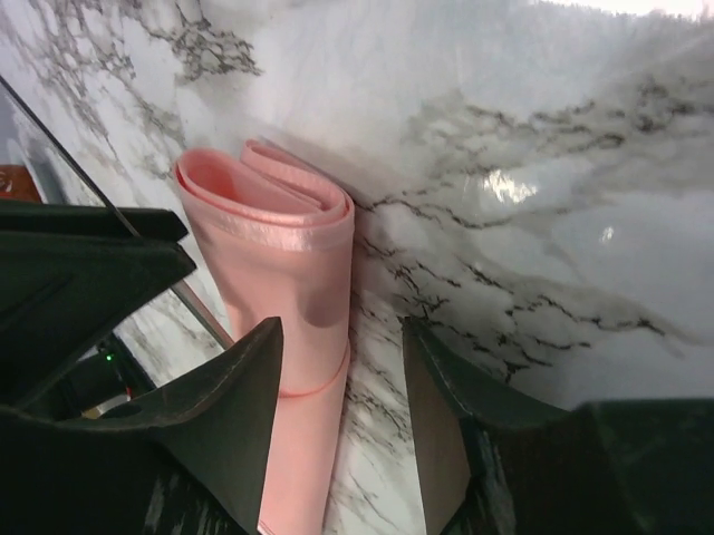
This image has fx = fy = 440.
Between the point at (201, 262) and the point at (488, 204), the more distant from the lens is the point at (201, 262).
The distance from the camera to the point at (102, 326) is 15 cm.
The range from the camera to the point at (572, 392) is 12 cm.
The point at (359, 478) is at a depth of 22 cm.
